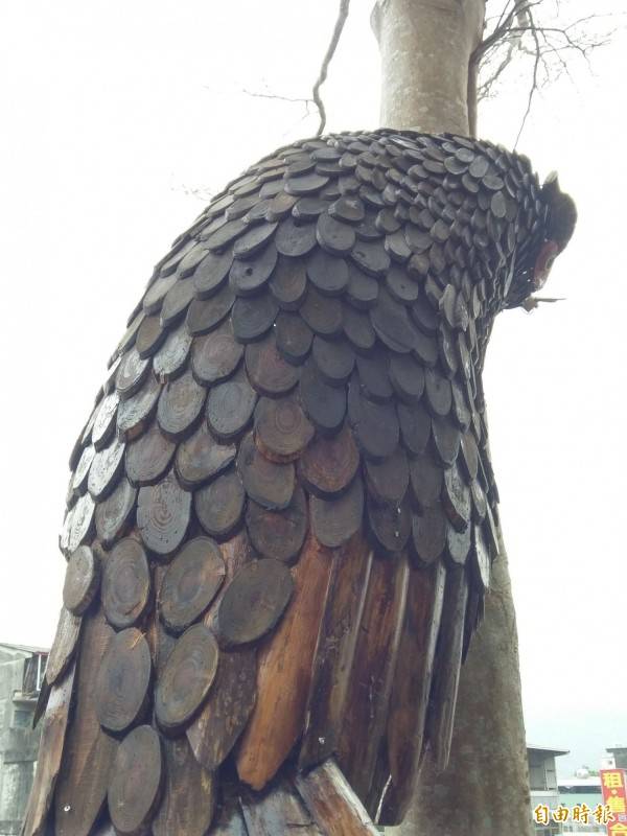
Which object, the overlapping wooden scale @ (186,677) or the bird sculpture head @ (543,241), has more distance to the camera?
Ranking the overlapping wooden scale @ (186,677) and the bird sculpture head @ (543,241) by depth, the farther comes out as the bird sculpture head.

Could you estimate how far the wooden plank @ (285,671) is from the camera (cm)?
In this image, the depth of the wooden plank @ (285,671) is roughly 144.6 centimeters.

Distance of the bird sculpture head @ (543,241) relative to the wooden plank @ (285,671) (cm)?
The vector from the wooden plank @ (285,671) to the bird sculpture head @ (543,241) has a length of 100.3 centimeters.

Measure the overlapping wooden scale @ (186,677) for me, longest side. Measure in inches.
At its longest, the overlapping wooden scale @ (186,677) measures roughly 5.0 inches.

